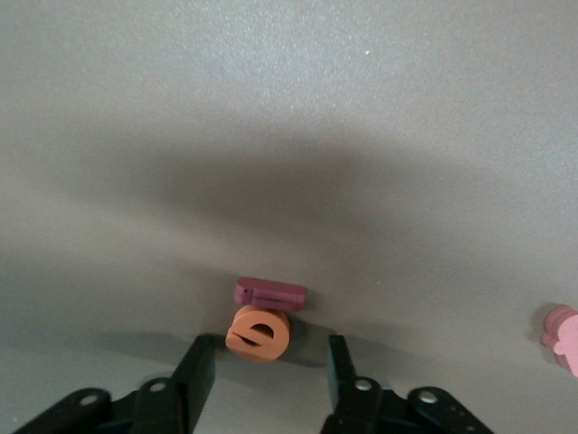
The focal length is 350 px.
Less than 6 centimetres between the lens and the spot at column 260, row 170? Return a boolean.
False

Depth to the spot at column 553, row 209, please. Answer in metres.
0.138 metres, roughly.

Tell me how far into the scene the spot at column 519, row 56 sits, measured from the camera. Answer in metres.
Roughly 0.121 metres.

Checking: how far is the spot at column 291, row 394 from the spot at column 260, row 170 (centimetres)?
It comes to 10.7 centimetres.

